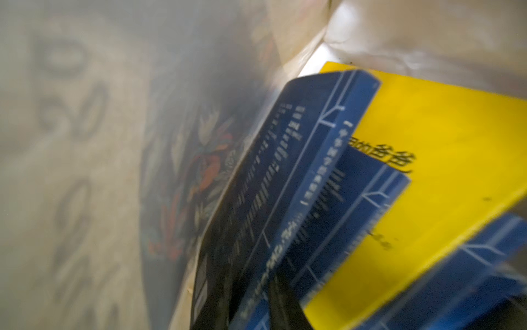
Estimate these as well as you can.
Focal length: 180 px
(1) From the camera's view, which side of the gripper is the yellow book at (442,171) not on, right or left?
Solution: Left
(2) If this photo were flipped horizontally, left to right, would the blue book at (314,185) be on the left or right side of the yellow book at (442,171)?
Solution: Right
